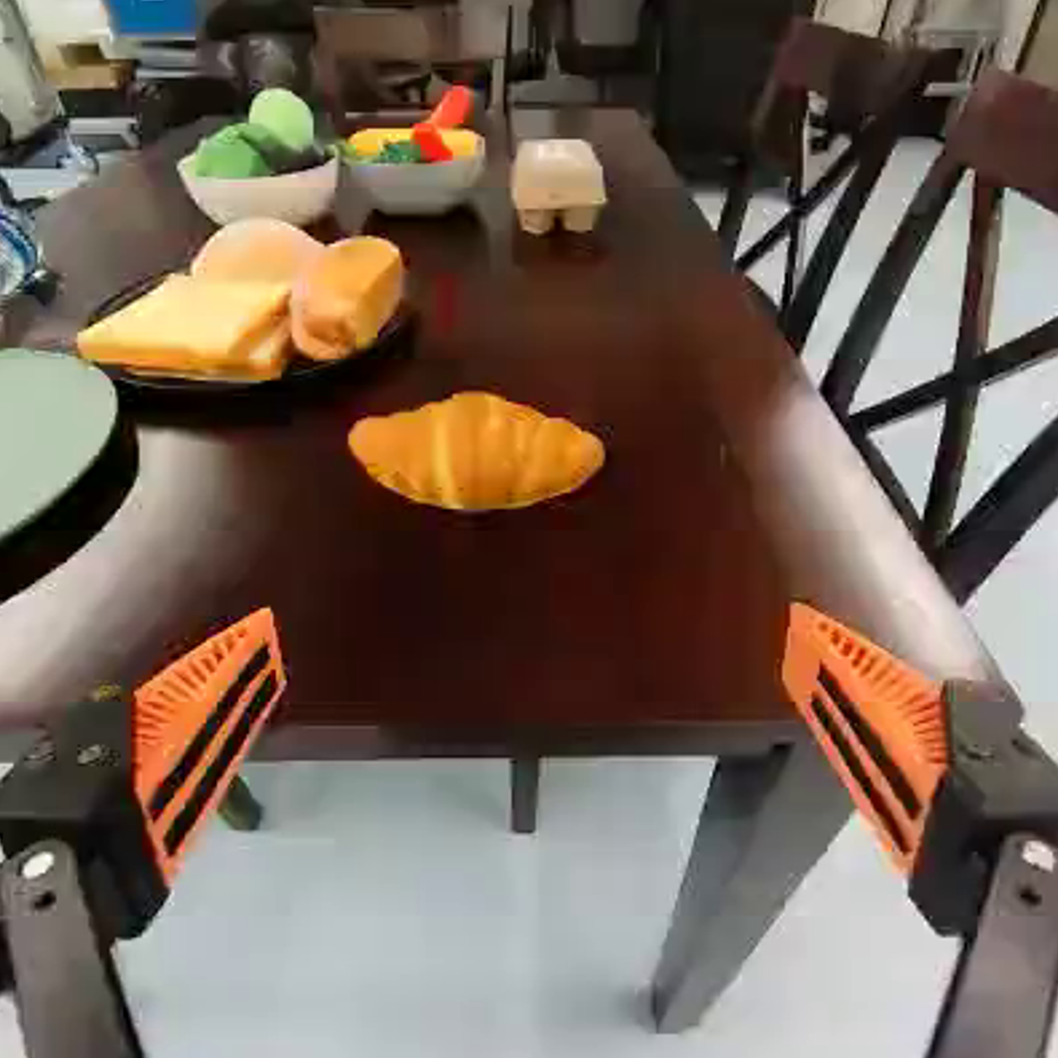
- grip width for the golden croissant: 6.5 centimetres
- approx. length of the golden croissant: 14.1 centimetres
